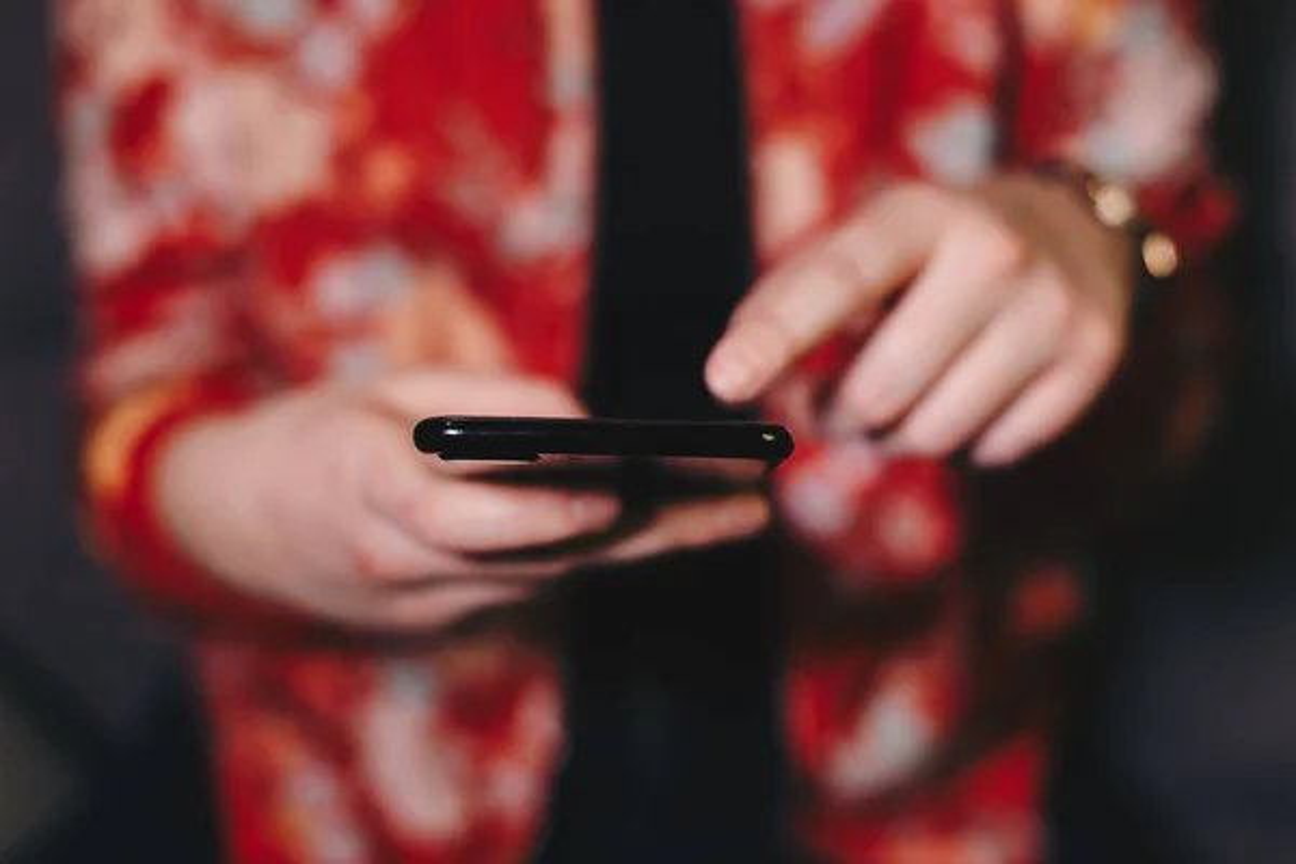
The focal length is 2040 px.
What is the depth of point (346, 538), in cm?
50.9
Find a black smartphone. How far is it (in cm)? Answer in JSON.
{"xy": [601, 439], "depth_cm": 39.3}
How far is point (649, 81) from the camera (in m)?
0.58
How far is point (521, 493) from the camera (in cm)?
45.5
